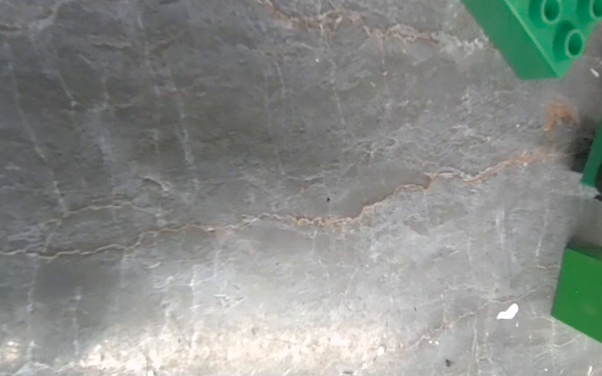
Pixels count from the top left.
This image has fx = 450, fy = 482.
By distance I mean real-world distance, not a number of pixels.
The point at column 151, row 168 and the point at column 321, row 180 sit about 0.05 m from each other.
The point at column 145, row 79 lies at roughly 0.13 m from the camera.
For the point at column 194, row 308 versus the point at column 551, row 121, the deeper object is the point at column 551, row 121.
Straight-line distance, the point at column 194, row 308 to the point at column 40, row 256: 0.04 m.
In this image, the depth of the point at column 151, row 168 is roughly 0.13 m.
distance from the point at column 551, row 121 to the point at column 113, row 192 is roughly 0.17 m
